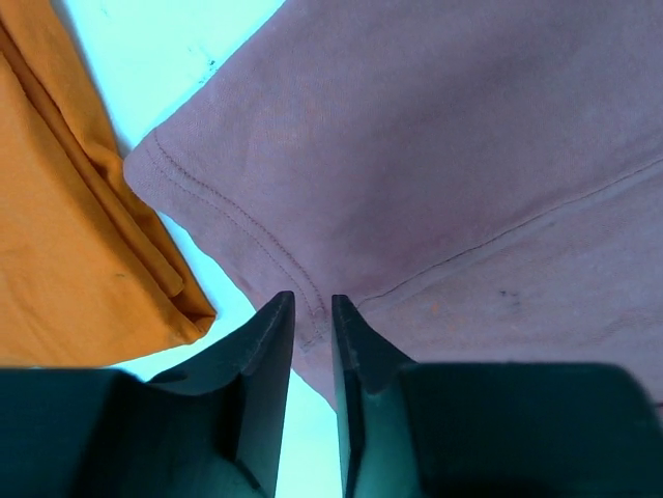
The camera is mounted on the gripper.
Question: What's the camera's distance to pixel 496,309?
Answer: Its depth is about 0.172m.

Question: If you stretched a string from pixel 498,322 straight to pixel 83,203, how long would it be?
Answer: That's roughly 0.181m.

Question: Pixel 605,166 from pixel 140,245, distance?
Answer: Estimated: 0.185m.

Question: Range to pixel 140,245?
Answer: Roughly 0.180m from the viewpoint.

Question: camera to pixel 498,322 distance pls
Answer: It's about 0.175m away.

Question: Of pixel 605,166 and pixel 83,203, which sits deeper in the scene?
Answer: Pixel 83,203 is the more distant one.

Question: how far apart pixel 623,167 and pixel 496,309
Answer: It's about 0.070m.

